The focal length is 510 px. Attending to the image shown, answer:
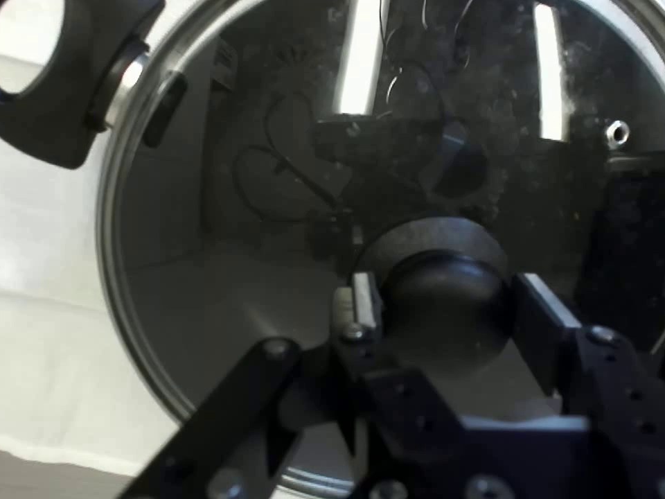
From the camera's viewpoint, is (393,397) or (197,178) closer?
(393,397)

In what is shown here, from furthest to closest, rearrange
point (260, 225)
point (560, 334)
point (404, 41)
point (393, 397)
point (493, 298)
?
1. point (260, 225)
2. point (404, 41)
3. point (493, 298)
4. point (560, 334)
5. point (393, 397)

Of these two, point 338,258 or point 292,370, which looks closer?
point 292,370

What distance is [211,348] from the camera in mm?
221

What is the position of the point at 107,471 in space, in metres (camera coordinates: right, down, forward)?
(-0.166, 0.164, 0.381)

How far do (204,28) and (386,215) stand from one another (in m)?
0.098

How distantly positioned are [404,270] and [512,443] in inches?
3.01

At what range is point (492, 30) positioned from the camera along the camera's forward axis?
0.609 ft

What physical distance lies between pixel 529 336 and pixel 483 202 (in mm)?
69

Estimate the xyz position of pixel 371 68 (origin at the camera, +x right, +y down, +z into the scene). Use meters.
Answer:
(0.015, -0.068, 0.191)

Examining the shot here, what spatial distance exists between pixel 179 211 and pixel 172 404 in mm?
85

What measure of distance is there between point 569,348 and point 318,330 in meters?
0.113

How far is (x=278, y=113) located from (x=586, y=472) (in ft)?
0.516

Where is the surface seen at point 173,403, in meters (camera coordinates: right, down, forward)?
(-0.069, 0.067, 0.224)

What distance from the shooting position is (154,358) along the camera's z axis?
0.728 feet

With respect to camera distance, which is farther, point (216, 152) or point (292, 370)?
point (216, 152)

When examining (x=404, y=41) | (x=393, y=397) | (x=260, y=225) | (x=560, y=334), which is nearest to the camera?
(x=393, y=397)

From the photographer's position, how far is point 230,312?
21.8 centimetres

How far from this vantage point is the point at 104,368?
0.356m

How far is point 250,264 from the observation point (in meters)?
0.213

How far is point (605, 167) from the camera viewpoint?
7.88 inches

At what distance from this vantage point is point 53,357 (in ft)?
1.162

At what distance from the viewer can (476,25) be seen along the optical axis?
185 millimetres
